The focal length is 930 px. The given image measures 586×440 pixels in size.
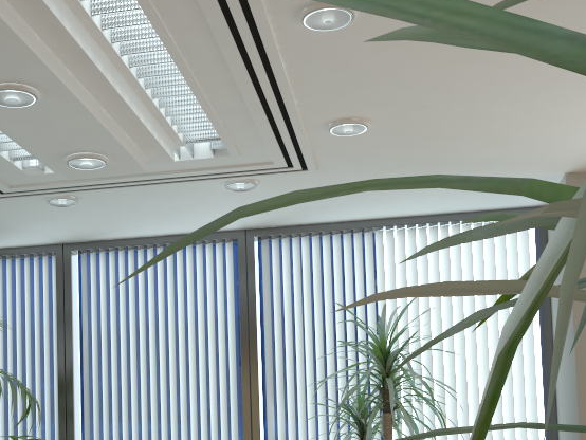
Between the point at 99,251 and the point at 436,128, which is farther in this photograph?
the point at 99,251

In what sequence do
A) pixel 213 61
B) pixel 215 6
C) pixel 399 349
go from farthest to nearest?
pixel 399 349 > pixel 213 61 > pixel 215 6

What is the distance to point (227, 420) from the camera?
7.24 metres

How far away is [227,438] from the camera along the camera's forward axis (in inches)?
281

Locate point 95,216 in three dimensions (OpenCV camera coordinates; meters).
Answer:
(-1.43, -0.03, 6.80)

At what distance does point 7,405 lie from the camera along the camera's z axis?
7488 mm

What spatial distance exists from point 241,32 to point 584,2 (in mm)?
1358

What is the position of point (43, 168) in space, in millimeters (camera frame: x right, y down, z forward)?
(-1517, -317, 5716)

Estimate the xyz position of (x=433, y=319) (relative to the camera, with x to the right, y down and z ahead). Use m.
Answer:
(1.07, 0.76, 7.22)

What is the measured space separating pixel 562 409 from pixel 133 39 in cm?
415

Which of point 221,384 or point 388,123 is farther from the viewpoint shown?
point 221,384

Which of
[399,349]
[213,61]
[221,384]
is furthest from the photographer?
[221,384]

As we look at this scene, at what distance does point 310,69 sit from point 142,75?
78 centimetres

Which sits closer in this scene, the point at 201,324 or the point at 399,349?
the point at 399,349

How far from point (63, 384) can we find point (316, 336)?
6.79 ft

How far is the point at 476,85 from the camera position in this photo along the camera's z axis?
4.80 meters

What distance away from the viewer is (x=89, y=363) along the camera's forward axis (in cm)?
749

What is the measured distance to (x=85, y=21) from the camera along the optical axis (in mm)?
3872

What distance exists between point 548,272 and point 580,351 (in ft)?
20.0

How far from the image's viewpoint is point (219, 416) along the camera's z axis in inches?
286

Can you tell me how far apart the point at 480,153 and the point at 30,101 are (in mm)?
2884

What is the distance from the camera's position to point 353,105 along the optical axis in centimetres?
496

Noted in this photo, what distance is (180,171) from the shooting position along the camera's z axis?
586 centimetres
